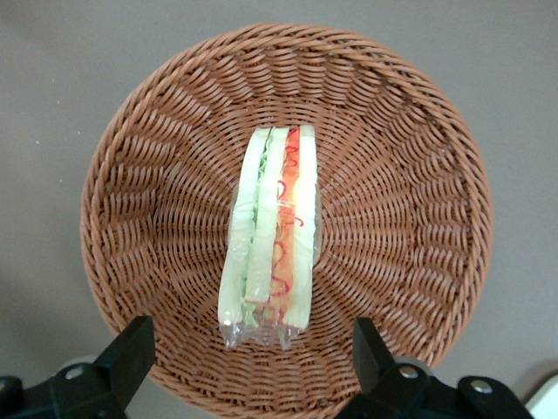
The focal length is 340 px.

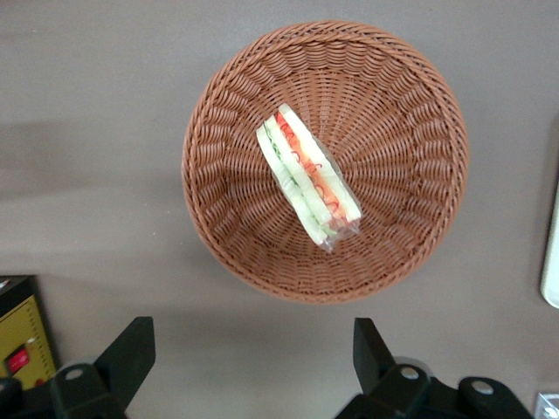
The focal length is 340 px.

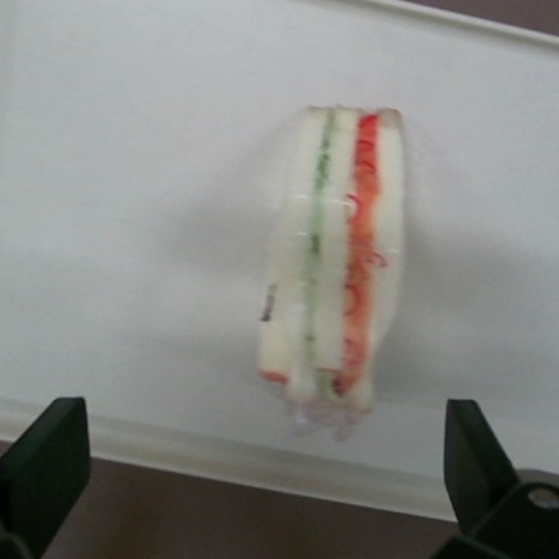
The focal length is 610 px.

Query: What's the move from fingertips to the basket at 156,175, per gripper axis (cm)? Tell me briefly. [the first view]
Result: Roughly 8.7 cm left, 6.5 cm up and 11.9 cm forward.
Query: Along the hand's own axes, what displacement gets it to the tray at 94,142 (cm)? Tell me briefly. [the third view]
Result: Should be 9.9 cm left, 6.4 cm up and 15.5 cm forward.
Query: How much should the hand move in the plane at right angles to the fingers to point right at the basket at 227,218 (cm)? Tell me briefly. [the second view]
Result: Move 5.0 cm left and 0.8 cm up.
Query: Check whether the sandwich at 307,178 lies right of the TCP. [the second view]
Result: Yes.
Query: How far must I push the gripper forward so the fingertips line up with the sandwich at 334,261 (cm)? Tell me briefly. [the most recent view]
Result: Around 9.4 cm forward.
